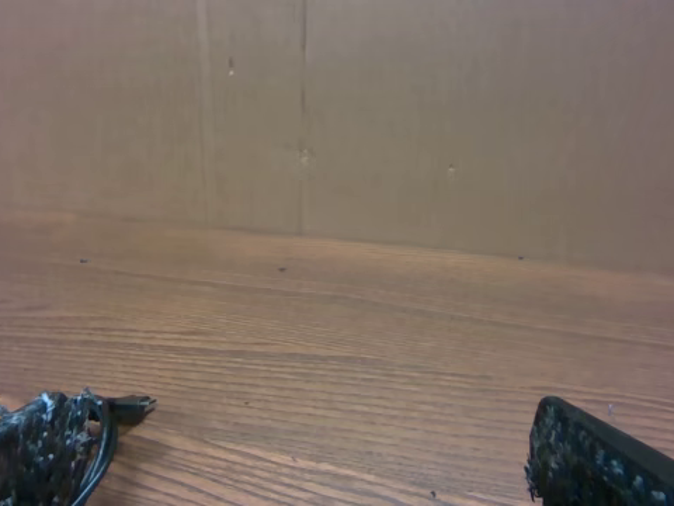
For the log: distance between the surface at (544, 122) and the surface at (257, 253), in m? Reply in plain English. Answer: Roughly 0.386 meters.
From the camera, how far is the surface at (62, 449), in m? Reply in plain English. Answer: Roughly 0.081 meters from the viewpoint.
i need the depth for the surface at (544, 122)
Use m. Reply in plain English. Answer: Maybe 0.549 meters.
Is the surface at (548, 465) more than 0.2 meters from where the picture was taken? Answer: nope
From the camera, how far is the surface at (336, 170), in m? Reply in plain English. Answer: That's 0.617 meters.
